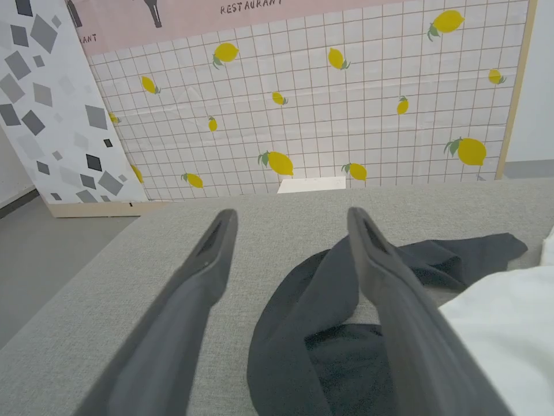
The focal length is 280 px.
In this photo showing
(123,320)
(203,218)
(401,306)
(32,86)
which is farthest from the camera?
(32,86)

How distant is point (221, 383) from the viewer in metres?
0.213

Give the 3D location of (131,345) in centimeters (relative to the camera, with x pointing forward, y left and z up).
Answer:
(6.0, 3.0, -2.9)

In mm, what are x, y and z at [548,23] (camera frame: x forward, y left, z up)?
(793, -842, 569)

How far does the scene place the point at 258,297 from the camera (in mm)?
277

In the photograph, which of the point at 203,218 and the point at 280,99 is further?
the point at 280,99

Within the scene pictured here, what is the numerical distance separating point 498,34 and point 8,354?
1.121m

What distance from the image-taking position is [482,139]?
83.2 cm

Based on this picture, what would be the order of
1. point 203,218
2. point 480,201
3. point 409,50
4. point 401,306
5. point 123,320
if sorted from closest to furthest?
point 401,306 < point 123,320 < point 480,201 < point 203,218 < point 409,50

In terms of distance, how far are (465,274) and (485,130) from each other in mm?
796

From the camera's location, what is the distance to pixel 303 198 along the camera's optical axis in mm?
443

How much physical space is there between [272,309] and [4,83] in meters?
1.422

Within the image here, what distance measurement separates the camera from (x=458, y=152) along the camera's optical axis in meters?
0.866

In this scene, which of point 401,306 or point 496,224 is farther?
point 496,224

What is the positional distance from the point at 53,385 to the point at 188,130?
2.896ft

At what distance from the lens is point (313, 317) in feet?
0.751

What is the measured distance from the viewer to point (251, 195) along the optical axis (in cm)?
48.6

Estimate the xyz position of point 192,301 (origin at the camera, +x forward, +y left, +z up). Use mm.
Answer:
(73, 22, -24)

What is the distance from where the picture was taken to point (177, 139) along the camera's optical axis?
3.385 ft

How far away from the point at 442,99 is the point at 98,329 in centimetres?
94.2

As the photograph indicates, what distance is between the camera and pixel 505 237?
10.48 inches

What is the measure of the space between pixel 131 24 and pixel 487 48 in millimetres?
1028
